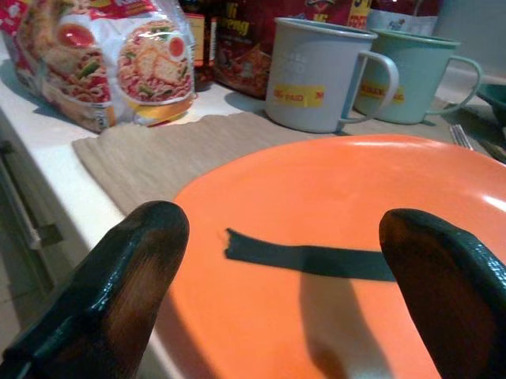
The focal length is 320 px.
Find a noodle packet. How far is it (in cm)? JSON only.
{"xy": [111, 58], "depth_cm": 20.2}
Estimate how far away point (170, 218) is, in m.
0.088
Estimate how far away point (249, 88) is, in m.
0.350
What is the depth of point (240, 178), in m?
0.172
